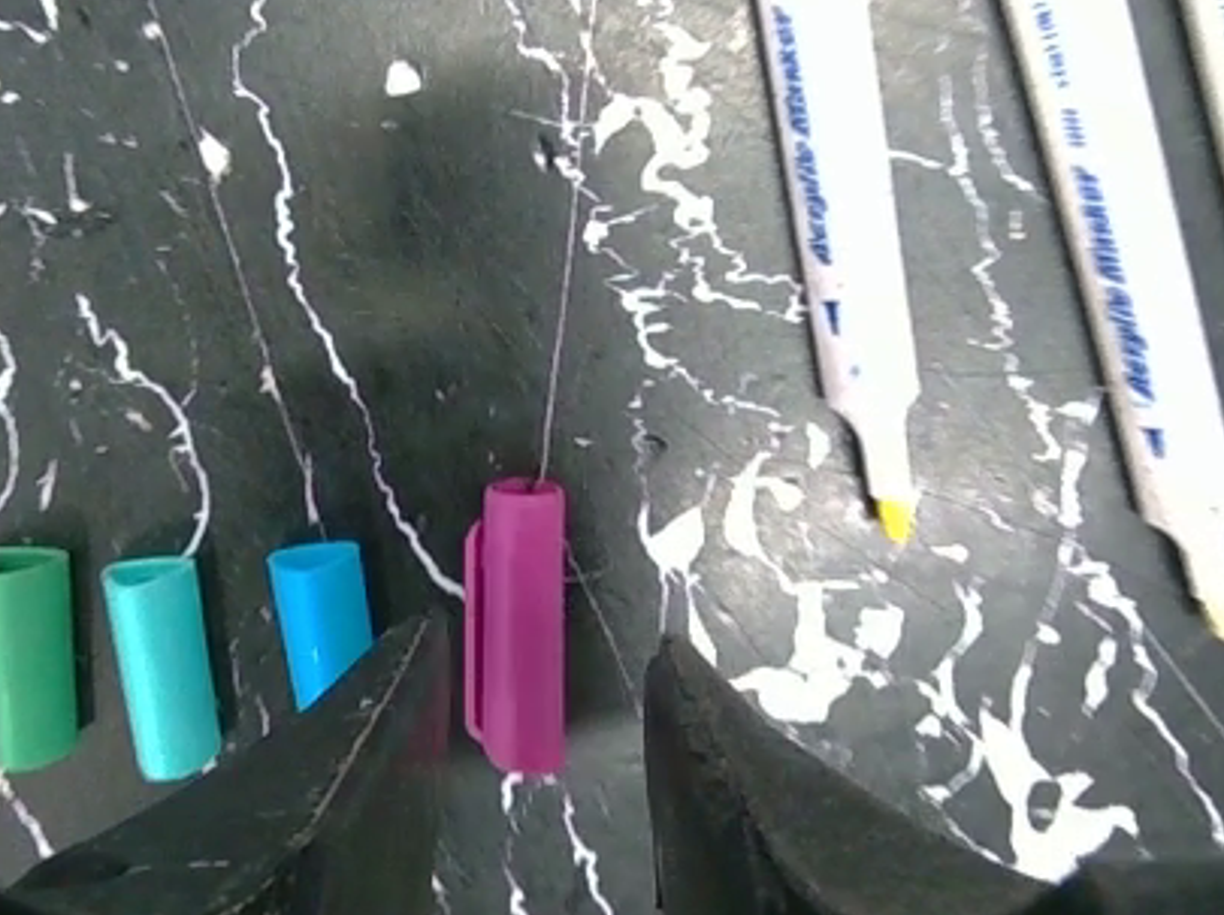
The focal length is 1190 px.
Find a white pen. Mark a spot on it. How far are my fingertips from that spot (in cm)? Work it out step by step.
Where the fingertips would meet: pixel (541, 647), depth: about 14.9 cm
White pen: pixel (796, 13), depth: about 14.6 cm
Forward = object depth - fingertip depth = 14.6 - 14.9 = -0.3 cm
Right of the fingertips: about 3.2 cm
Down from the fingertips: about -7.9 cm
Distance = sqrt(forward^2 + right^2 + down^2) = sqrt((-0.3)^2 + 3.2^2 + (-7.9)^2) = 8.5 cm
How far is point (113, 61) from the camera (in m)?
0.152
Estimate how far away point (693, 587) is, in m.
0.174
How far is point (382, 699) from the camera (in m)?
0.111
